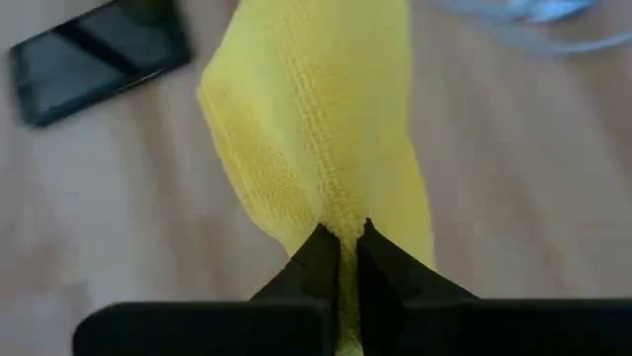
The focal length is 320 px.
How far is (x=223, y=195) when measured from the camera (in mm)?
224

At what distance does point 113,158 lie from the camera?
240 mm

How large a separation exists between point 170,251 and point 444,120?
20.7 cm

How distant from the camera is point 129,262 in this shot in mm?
227

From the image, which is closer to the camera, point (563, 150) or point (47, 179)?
point (563, 150)

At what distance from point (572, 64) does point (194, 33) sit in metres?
0.264

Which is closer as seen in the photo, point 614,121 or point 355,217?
point 355,217

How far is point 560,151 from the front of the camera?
19.6cm

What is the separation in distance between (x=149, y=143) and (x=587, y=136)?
0.294m

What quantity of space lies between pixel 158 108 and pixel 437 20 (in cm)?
21.1

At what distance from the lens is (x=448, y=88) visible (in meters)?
0.212

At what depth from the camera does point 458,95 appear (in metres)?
0.210

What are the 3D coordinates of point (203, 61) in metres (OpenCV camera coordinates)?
(-0.084, -0.088, 0.240)

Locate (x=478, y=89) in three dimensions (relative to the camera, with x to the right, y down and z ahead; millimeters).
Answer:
(107, -59, 209)

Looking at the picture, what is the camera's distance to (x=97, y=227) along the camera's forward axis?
23.4cm

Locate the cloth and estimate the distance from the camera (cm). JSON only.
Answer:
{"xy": [340, 220], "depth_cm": 10.0}

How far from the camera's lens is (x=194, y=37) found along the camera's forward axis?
0.245 m
